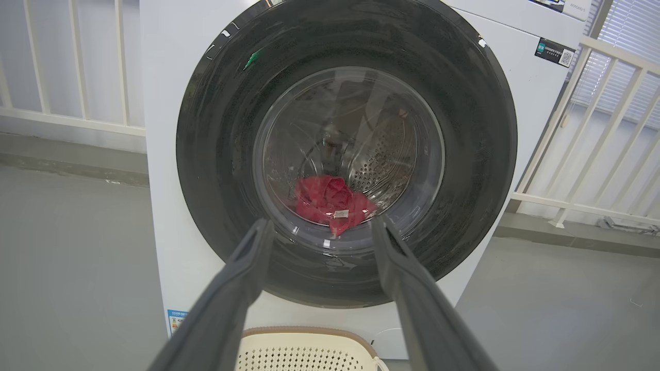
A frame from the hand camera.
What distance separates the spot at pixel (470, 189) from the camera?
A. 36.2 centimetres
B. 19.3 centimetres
A. 36.2 centimetres
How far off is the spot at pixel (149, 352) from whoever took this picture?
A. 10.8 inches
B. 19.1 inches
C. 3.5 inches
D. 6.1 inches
B. 19.1 inches
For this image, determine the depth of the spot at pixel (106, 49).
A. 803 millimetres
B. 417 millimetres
A. 803 millimetres
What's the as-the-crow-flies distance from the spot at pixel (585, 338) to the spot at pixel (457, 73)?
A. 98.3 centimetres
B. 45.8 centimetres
A. 98.3 centimetres
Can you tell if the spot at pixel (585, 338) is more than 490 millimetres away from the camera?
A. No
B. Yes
B. Yes
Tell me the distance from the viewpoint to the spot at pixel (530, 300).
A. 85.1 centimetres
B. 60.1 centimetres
A. 85.1 centimetres
